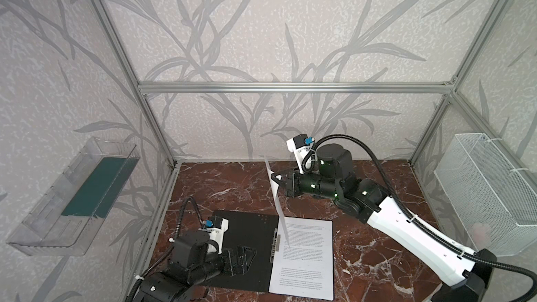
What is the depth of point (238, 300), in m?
0.834
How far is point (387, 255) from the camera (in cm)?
93.7
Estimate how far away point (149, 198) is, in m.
1.090
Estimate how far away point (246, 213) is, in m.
1.058
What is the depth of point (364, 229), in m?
1.006
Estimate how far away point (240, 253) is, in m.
0.624
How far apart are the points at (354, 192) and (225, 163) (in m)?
0.848
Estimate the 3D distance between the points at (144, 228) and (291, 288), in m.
0.654
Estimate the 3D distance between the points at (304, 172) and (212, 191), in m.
0.639
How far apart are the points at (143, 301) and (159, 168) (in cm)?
82.6
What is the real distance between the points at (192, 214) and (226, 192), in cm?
17.0
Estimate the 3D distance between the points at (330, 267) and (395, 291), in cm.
22.3
